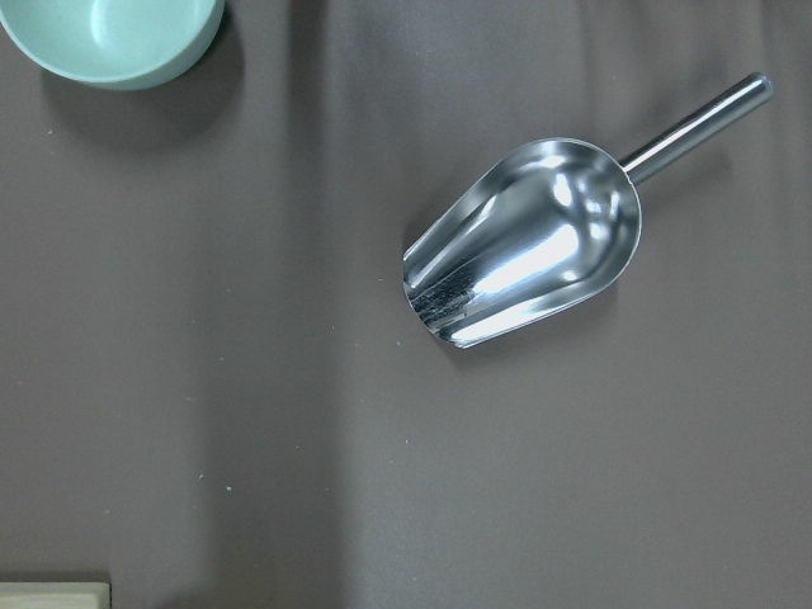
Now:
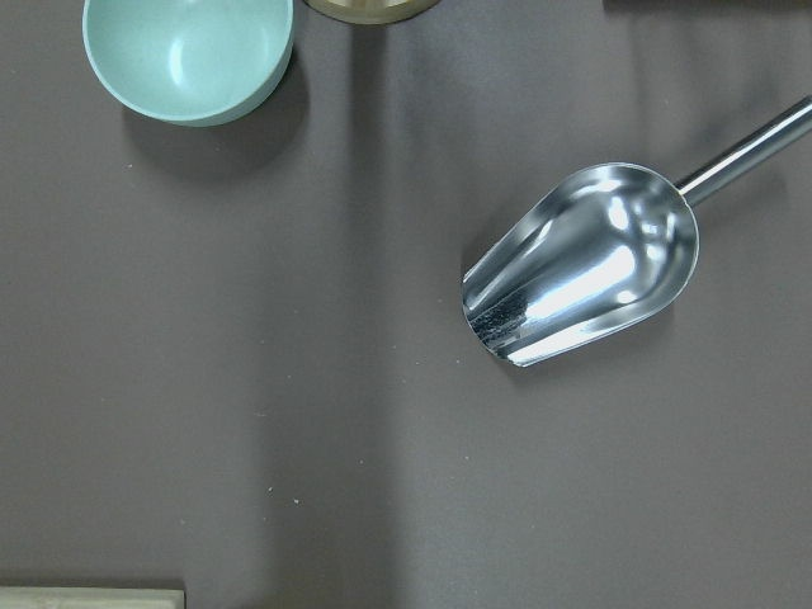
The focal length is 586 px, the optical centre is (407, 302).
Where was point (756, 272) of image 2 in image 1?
[700, 252]
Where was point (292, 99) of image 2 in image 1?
[225, 64]
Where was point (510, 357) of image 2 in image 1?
[451, 338]
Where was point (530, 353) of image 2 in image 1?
[472, 334]
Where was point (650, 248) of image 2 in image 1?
[594, 226]
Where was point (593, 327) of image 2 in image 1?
[535, 308]
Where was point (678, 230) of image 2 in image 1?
[621, 208]
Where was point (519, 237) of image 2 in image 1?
[462, 214]
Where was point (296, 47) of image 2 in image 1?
[229, 7]
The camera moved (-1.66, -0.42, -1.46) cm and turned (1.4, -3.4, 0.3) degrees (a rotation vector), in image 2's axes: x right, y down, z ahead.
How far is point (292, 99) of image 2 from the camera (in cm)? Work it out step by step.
Same point in image 1: (225, 64)
Lens distortion: small
Without the rotation = (225, 64) rotated by (-1.4, 3.4, -0.3) degrees = (263, 85)
Disparity in x = 263 - 292 = -29 px
Pixels from centre = 263 - 407 = -144 px
Depth = (focal length * move right - pixels from centre * move ahead) / disparity = (586 * (-1.66) - (-144) * (-1.46)) / (-29) = (-972.76 - 210.24) / (-29) = -1183 / (-29) = 40.8 cm
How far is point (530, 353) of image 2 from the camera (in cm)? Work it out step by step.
Same point in image 1: (472, 334)
Lens distortion: small
Without the rotation = (472, 334) rotated by (-1.4, 3.4, -0.3) degrees = (508, 348)
Disparity in x = 508 - 530 = -22 px
Pixels from centre = 508 - 407 = 101 px
Depth = (focal length * move right - pixels from centre * move ahead) / disparity = (586 * (-1.66) - 101 * (-1.46)) / (-22) = (-972.76 - (-147.46)) / (-22) = -825.3 / (-22) = 37.5 cm
